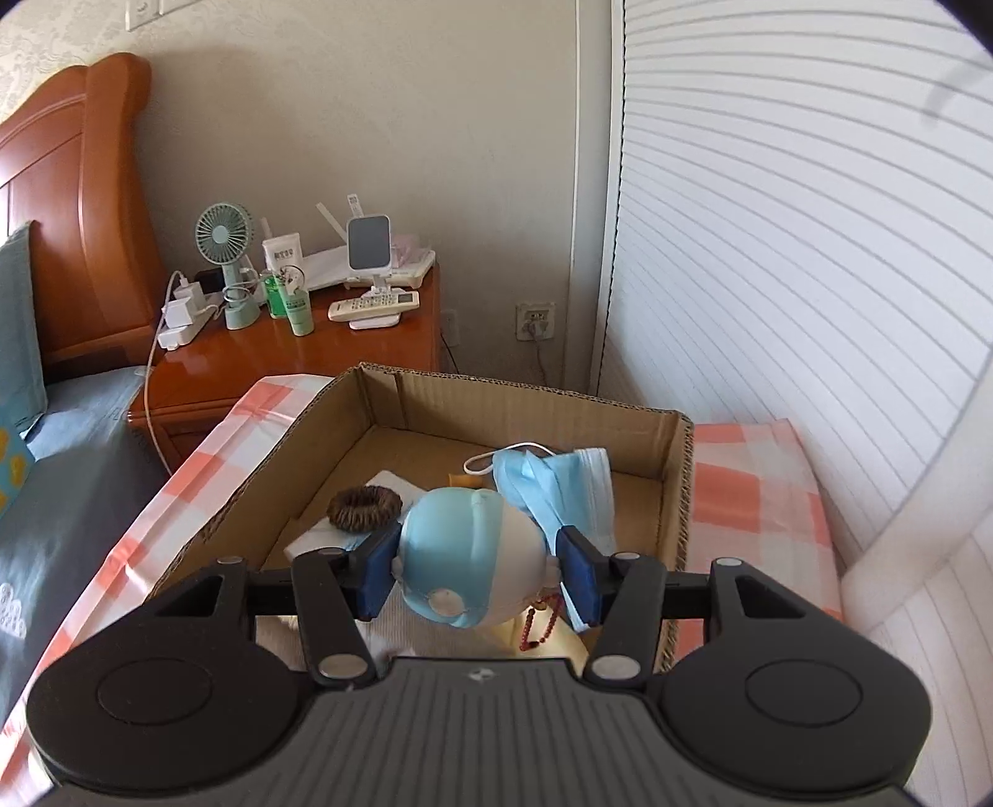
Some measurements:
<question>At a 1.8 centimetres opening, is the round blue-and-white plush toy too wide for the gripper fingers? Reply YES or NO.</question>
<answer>YES</answer>
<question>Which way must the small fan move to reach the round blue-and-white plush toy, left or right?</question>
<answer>Right</answer>
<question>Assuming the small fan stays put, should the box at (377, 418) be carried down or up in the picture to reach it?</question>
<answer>Up</answer>
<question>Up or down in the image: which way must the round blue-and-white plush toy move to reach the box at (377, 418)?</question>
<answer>Up</answer>
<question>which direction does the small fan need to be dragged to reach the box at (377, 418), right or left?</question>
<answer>Right</answer>
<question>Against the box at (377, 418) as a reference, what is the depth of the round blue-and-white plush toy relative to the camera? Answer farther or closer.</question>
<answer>Closer</answer>
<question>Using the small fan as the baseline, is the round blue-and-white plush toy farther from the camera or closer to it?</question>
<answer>Closer</answer>
